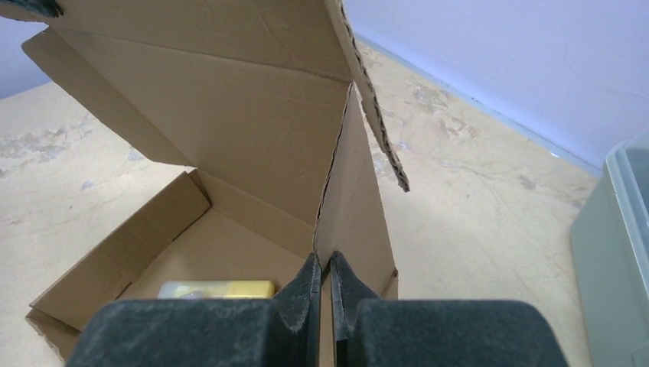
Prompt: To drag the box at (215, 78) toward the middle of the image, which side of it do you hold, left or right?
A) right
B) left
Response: A) right

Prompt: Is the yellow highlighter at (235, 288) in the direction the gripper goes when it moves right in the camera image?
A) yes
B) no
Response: B) no

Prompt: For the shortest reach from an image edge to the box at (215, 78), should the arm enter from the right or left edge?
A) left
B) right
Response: A) left

